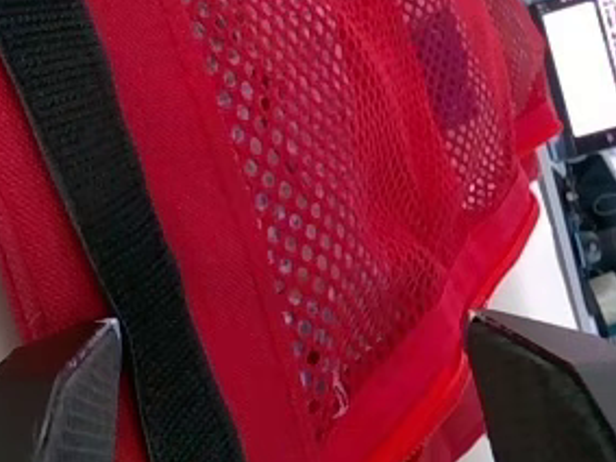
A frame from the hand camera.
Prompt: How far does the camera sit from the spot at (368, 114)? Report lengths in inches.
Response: 7.0 inches

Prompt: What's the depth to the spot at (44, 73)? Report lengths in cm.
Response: 10.6 centimetres

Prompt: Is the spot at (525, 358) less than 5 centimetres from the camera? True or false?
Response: false

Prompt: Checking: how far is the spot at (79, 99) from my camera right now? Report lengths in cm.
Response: 10.8 centimetres

